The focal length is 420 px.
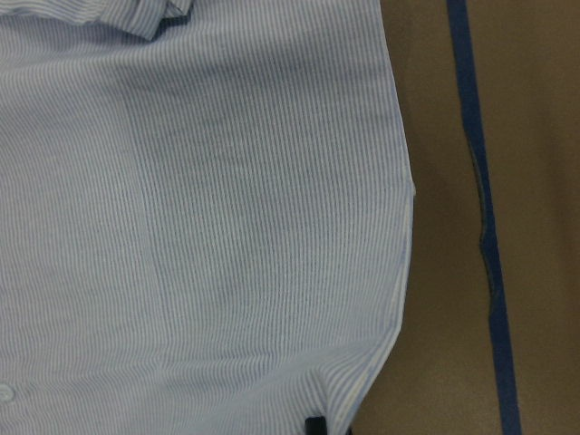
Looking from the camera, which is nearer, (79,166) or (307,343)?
(307,343)

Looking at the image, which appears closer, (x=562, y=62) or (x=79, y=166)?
(x=562, y=62)

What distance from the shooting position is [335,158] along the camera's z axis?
222 millimetres

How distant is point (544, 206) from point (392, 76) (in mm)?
105

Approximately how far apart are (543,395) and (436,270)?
88 mm

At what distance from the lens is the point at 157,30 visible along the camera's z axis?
225 millimetres

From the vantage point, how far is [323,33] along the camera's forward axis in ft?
0.687

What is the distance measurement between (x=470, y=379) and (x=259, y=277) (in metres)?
0.129

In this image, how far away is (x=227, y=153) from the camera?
22.7cm

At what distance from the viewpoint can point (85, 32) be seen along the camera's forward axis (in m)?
0.226

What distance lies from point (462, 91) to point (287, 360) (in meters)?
0.169

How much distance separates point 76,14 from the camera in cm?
22.5

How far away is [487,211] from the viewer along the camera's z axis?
0.734 feet

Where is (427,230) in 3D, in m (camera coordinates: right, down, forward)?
(0.074, 0.008, 0.229)

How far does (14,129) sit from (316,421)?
0.230 meters

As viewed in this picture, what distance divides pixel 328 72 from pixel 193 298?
0.469 feet

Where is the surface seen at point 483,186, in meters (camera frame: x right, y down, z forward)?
(0.103, -0.016, 0.223)

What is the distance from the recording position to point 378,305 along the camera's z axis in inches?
8.20

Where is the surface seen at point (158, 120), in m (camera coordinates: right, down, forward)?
(-0.073, -0.053, 0.230)

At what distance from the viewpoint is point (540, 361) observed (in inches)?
8.83

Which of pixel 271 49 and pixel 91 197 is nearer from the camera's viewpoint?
pixel 271 49
